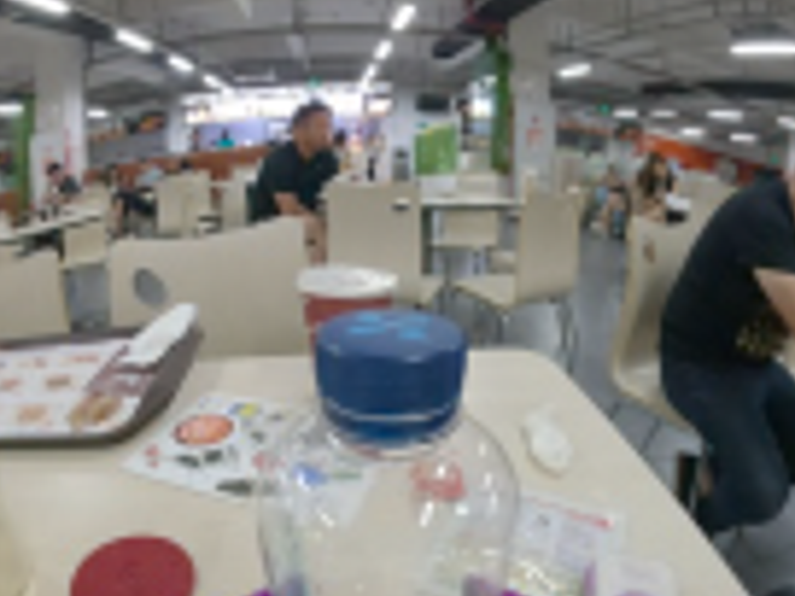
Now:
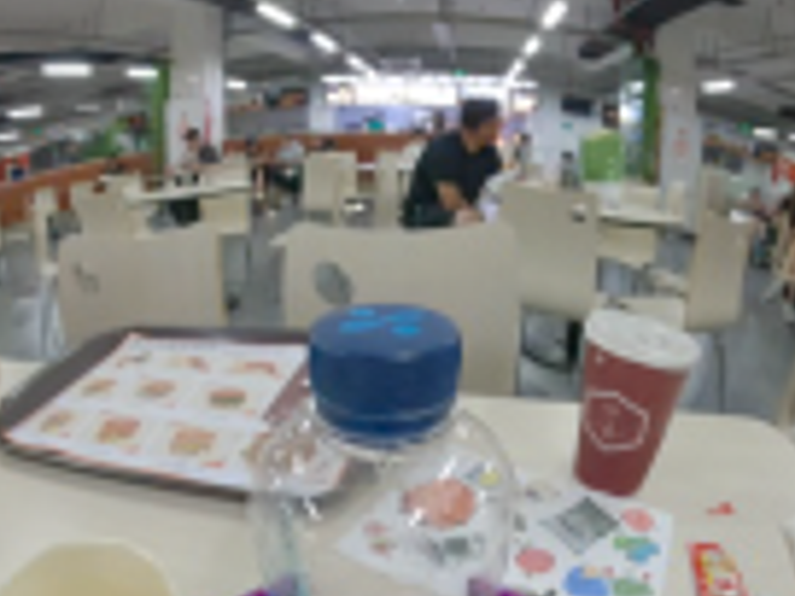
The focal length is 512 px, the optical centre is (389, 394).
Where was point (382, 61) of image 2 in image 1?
[238, 78]
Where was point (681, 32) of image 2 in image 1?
[533, 22]
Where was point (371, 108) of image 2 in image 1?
[227, 124]
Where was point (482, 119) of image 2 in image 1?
[313, 126]
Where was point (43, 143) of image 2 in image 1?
out of view
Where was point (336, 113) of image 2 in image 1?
[193, 134]
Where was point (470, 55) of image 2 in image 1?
[324, 64]
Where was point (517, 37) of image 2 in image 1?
[370, 43]
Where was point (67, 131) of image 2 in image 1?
out of view
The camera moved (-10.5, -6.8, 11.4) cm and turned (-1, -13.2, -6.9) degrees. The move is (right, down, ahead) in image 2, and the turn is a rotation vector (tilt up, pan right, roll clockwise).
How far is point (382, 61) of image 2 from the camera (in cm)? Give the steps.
Match in image 1: (238, 78)
Lens distortion: too large to triangulate
Estimated depth ≈ 673.1 cm
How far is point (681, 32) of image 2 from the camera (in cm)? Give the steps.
Match in image 1: (533, 22)
Lens distortion: too large to triangulate
Estimated depth ≈ 439.4 cm
